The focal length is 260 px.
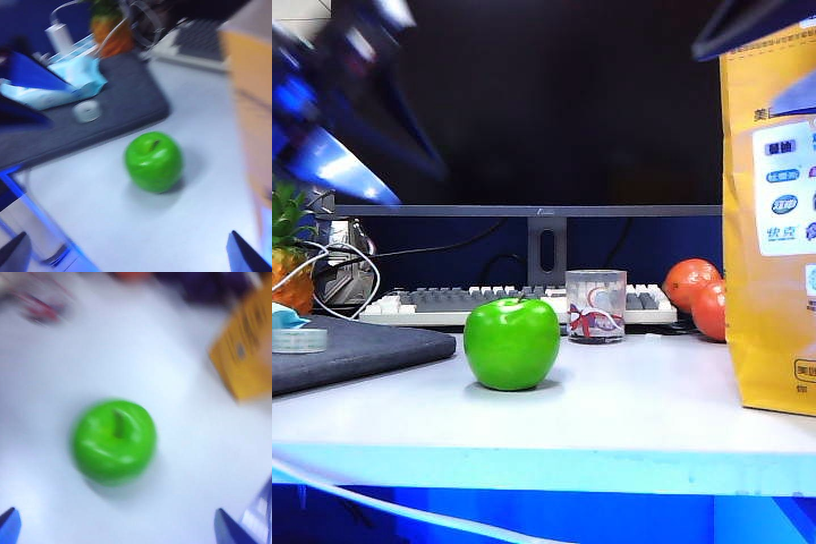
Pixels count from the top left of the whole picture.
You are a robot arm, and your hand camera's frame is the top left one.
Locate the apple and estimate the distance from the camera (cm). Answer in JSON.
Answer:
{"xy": [154, 161], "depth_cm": 32.2}

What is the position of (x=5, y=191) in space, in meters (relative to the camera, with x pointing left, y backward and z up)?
(0.434, -0.895, -0.184)

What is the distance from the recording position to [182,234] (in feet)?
1.027

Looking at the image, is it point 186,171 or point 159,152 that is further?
point 186,171

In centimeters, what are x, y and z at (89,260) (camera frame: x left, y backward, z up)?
(5.7, -32.3, -15.3)

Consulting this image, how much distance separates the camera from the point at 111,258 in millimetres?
316

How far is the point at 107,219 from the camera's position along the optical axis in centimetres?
35.7

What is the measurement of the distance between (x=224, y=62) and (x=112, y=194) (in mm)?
343

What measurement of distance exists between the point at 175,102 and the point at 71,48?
1.262ft

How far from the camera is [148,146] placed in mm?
338

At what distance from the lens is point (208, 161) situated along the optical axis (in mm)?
383

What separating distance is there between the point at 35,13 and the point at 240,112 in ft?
2.390

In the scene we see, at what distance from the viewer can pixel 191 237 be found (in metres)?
0.308

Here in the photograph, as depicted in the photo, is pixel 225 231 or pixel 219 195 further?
pixel 219 195

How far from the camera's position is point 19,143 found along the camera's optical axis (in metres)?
0.489

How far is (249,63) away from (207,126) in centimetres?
37.0

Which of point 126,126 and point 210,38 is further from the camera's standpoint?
point 210,38

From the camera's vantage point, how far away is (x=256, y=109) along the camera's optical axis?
0.086m
